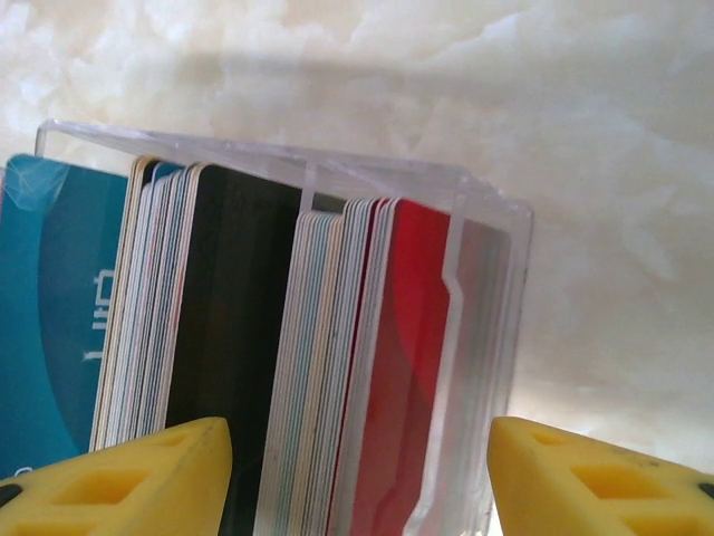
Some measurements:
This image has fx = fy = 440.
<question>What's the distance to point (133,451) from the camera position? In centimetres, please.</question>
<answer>7.4 centimetres.</answer>
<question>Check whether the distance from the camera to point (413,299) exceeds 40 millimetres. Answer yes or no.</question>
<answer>Yes.</answer>
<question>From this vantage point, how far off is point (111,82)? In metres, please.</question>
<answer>0.179 metres.</answer>
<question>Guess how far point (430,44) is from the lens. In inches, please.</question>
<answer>5.6 inches.</answer>
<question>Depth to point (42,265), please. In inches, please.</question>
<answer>3.5 inches.</answer>
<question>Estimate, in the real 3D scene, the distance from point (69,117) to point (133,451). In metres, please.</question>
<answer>0.170 metres.</answer>
